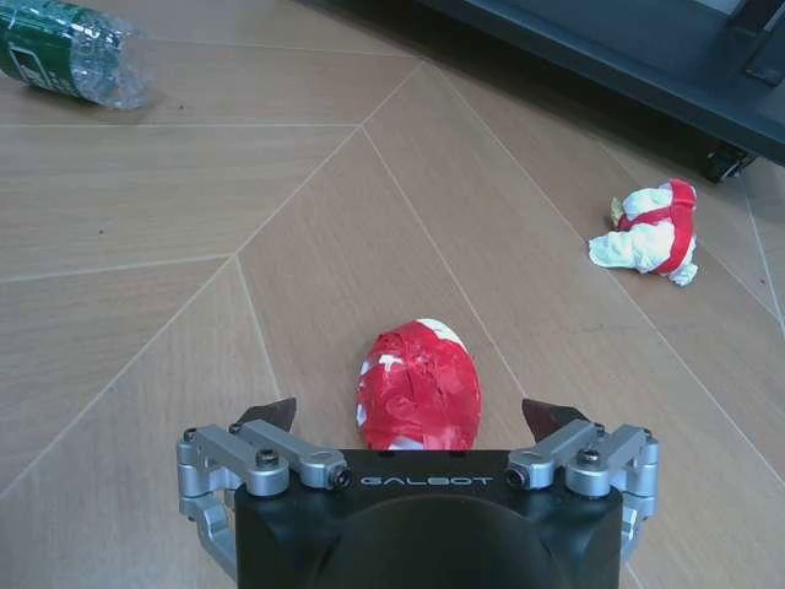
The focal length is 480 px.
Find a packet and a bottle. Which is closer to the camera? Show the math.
Packet: at (648, 231), depth ≈ 38.4 cm
Bottle: at (59, 49), depth ≈ 32.5 cm
Compare the depths: 32.5 < 38.4
Closer to the camera: bottle
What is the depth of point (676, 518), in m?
0.266
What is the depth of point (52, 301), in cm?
25.8
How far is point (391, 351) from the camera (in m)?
0.253
